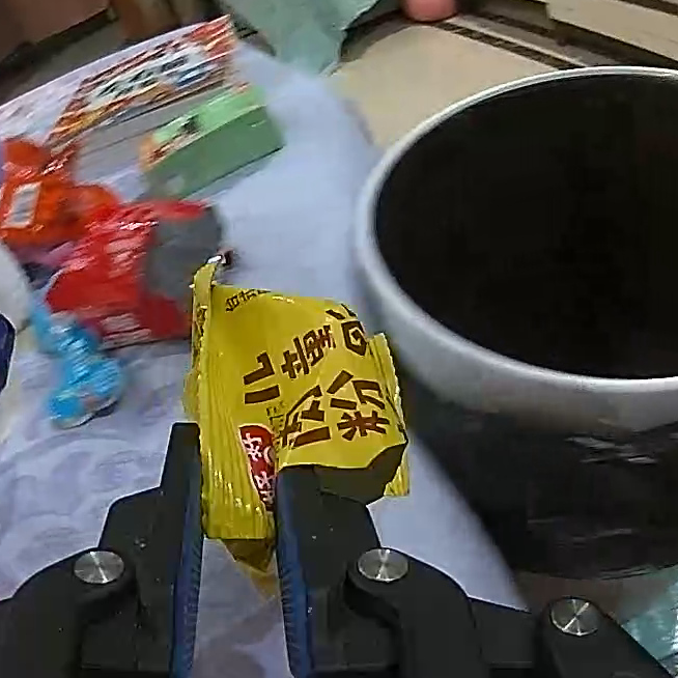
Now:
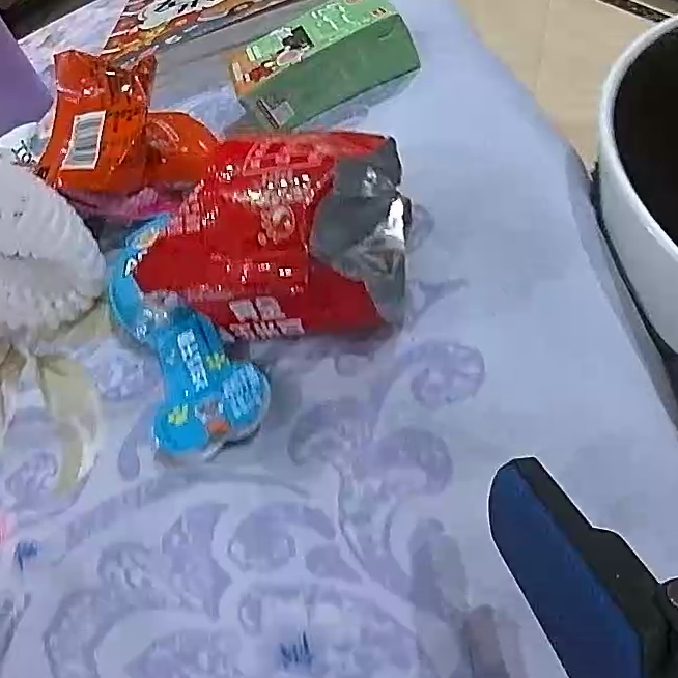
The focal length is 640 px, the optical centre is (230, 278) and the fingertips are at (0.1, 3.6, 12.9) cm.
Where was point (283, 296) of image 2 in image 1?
[136, 313]
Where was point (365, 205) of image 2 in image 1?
[194, 253]
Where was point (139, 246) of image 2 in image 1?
[50, 282]
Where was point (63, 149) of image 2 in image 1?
[6, 212]
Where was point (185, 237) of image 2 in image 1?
[73, 274]
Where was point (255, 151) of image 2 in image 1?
[116, 215]
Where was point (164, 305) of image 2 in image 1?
[65, 322]
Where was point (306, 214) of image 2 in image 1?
[141, 257]
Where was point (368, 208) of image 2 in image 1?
[196, 255]
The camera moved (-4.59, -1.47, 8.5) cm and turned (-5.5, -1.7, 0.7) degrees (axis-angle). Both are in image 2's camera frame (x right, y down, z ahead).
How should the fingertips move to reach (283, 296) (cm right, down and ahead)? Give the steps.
In image 1: (136, 313)
Lens distortion: small
Corrected for the turn = (136, 313) rotated by (5.5, 1.7, -0.7) degrees = (155, 253)
Parallax in x = 155 - 283 = -128 px
Pixels from centre = 155 - 230 = -75 px
Depth = (focal length × move right - pixels from centre × move ahead) / parallax = (640 × (-4.59) - (-75) × 8.5) / (-128) = (-2937.6 - (-637.5)) / (-128) = -2300.1 / (-128) = 18.0 cm
Right of the camera = (x - centre x) × depth / focal length = (283 - 230) × 18.0 / 640 = 1.5 cm
Down from the camera = (y - centre y) × depth / focal length = (296 - 278) × 18.0 / 640 = 0.5 cm
From the fingertips = (right, down, depth) - fingertips = (1.5, 0.5, 18.0) - (0.1, 3.6, 12.9) = (1.4, -3.1, 5.1) cm
Is that point where the fingertips would close? no
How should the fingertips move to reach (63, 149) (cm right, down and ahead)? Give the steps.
In image 1: (6, 212)
Lens distortion: too large to triangulate
Depth by eye ≈ 25.4 cm
Right of the camera ≈ -6.9 cm
Down from the camera ≈ -5.3 cm
From the fingertips = (right, down, depth) - fingertips = (-6.9, -5.3, 25.4) - (0.1, 3.6, 12.9) = (-7.0, -8.9, 12.5) cm
Is that point where the fingertips would close? no
